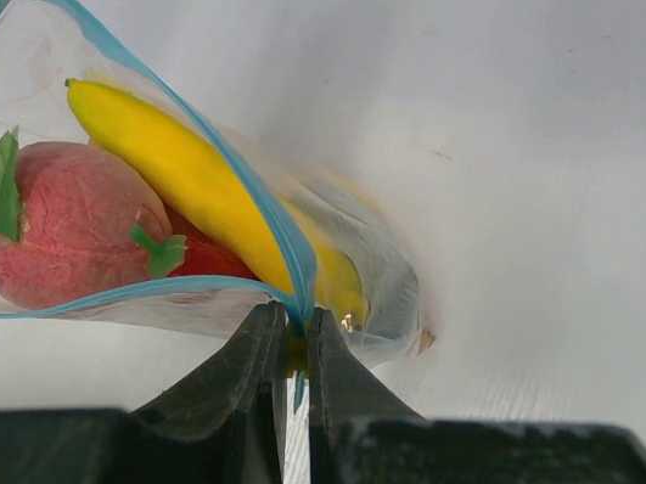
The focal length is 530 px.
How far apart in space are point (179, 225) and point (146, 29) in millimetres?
346

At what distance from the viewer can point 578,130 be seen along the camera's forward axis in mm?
405

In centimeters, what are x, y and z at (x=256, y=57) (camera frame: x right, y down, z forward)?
(-5.7, -15.6, 45.2)

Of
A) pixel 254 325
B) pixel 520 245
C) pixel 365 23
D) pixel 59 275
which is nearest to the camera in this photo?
pixel 254 325

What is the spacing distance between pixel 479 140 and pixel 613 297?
0.15 metres

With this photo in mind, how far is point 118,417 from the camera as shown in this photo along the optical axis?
0.110 ft

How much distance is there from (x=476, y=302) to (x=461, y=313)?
1.3 centimetres

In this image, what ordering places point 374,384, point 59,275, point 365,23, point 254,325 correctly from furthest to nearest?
point 365,23, point 59,275, point 254,325, point 374,384

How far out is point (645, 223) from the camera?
1.259 feet

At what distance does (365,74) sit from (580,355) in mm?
269

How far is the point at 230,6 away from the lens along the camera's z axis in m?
0.47

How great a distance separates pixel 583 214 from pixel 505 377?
5.25 inches

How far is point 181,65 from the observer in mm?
458

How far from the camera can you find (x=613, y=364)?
0.36 meters

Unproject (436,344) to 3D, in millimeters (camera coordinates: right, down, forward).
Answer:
(81, 74, 380)

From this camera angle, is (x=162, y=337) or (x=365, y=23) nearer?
(x=162, y=337)

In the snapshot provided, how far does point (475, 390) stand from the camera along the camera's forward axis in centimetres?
37.0

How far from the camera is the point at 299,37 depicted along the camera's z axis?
0.45 metres

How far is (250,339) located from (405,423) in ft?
0.27

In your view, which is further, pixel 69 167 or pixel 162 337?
pixel 162 337

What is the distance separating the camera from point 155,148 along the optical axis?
0.626 feet

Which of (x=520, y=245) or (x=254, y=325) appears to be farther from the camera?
(x=520, y=245)

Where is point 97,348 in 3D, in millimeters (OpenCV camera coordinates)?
(-177, 83, 408)
